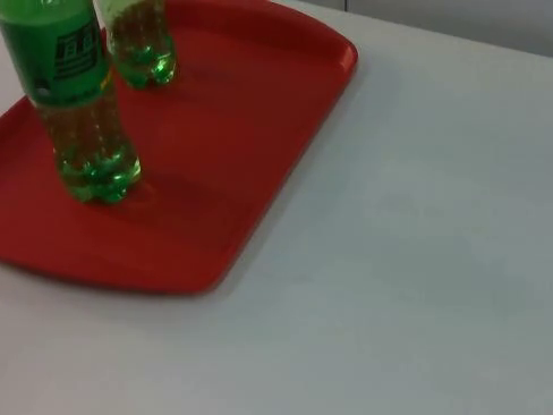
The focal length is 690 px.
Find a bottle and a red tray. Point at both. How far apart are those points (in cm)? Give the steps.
Bottle: at (51, 36), depth ≈ 43.6 cm
Red tray: at (220, 136), depth ≈ 61.2 cm
Difference across the image ≈ 7.3 cm
Depth difference = 61.2 − 43.6 = 17.6 cm
Total distance = √(difference across the image² + depth difference²) = √(7.3² + 17.6²) = 19.1 cm
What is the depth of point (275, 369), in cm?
46.1
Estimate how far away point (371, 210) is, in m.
0.56
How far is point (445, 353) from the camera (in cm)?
47.4
